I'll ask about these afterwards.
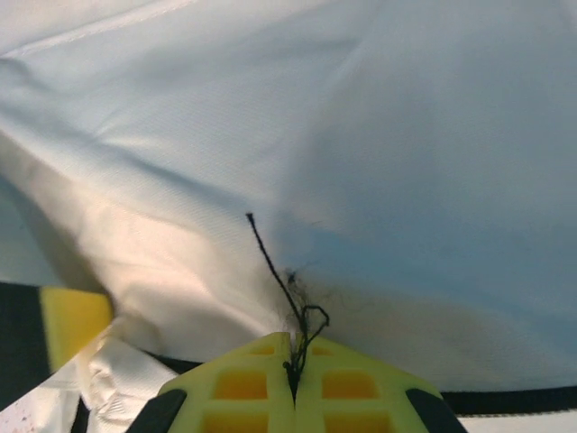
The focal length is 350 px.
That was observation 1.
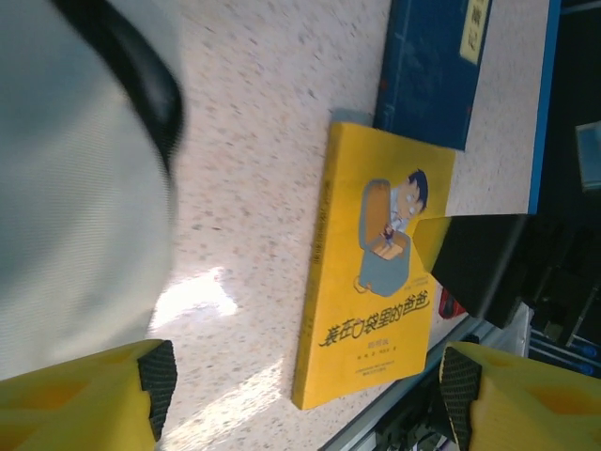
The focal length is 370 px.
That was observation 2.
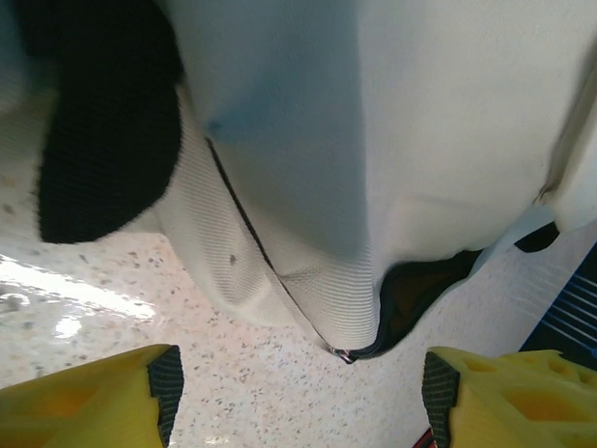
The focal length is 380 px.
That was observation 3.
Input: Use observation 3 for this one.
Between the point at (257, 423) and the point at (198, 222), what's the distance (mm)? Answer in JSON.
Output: {"estimate_mm": 170}
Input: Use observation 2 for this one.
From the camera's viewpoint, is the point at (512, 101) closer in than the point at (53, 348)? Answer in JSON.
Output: {"estimate": false}
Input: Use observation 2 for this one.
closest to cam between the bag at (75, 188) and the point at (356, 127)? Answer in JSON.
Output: {"estimate": "bag at (75, 188)"}
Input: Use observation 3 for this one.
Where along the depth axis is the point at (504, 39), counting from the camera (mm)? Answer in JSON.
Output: {"estimate_mm": 132}
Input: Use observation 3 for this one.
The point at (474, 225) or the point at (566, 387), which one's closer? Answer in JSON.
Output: {"estimate": "point at (566, 387)"}
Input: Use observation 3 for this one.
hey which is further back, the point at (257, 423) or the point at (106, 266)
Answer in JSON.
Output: {"estimate": "point at (257, 423)"}
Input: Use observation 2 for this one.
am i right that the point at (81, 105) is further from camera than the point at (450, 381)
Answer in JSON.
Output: {"estimate": true}
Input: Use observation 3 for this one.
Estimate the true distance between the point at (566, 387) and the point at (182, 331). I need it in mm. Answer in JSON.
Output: {"estimate_mm": 138}
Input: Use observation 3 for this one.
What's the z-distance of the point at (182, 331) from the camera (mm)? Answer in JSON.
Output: {"estimate_mm": 163}
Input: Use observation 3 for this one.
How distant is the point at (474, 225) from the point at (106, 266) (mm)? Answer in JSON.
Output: {"estimate_mm": 167}
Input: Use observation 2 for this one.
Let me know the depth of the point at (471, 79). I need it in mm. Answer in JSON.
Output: {"estimate_mm": 330}
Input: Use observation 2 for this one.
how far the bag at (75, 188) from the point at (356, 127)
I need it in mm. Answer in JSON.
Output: {"estimate_mm": 179}
